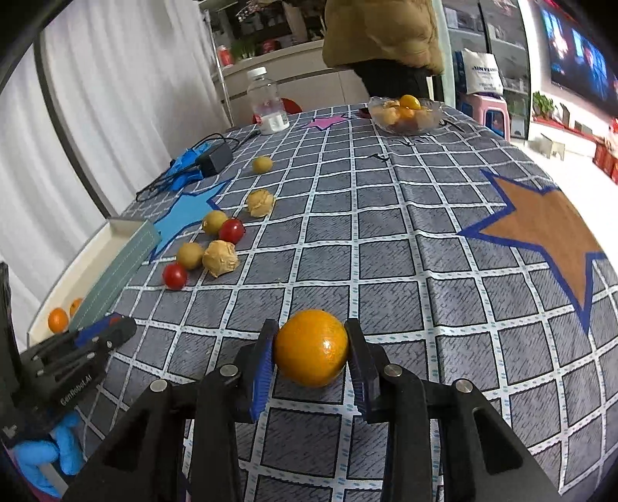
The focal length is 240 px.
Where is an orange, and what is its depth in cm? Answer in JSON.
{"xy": [312, 342], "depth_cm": 9.4}
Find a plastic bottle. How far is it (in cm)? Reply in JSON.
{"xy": [269, 110], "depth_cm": 43.2}
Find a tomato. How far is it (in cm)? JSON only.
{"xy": [174, 276], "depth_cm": 17.8}
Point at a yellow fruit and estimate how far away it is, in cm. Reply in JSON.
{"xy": [213, 220], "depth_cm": 21.6}
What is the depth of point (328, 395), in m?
0.108
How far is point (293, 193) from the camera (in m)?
0.247
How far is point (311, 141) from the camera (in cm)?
35.9
